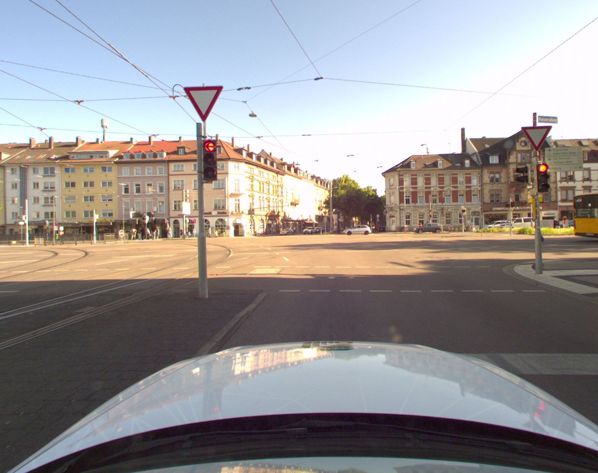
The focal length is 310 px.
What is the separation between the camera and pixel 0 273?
11.4 m

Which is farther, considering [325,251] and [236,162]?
[236,162]

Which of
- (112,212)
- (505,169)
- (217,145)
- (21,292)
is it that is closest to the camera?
(217,145)

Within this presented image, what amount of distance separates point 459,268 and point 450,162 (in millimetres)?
53947

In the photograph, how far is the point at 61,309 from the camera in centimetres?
603

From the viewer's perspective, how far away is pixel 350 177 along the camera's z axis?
225ft

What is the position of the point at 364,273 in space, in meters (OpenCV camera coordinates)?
(2.01, 1.08, 9.29)

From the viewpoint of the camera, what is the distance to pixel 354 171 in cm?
2328

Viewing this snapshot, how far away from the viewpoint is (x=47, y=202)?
205 ft

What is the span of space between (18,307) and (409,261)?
36.3 feet

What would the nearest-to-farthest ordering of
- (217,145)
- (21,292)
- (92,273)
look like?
(217,145) → (21,292) → (92,273)

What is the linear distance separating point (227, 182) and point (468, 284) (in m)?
55.4

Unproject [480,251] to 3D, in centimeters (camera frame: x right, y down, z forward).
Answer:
(923, 72, 1514)

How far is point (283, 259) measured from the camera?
13.3 metres

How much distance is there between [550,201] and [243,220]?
56.8 meters

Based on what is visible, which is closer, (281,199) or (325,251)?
(325,251)

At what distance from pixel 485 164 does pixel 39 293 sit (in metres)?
63.1

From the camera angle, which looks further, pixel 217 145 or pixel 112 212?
pixel 112 212

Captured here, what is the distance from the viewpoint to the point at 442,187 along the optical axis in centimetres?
5506

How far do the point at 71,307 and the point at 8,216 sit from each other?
250 feet

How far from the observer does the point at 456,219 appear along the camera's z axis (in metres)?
55.0

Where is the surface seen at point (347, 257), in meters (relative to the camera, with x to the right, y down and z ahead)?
(2.15, 0.89, 13.50)

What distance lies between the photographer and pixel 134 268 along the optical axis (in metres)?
11.8
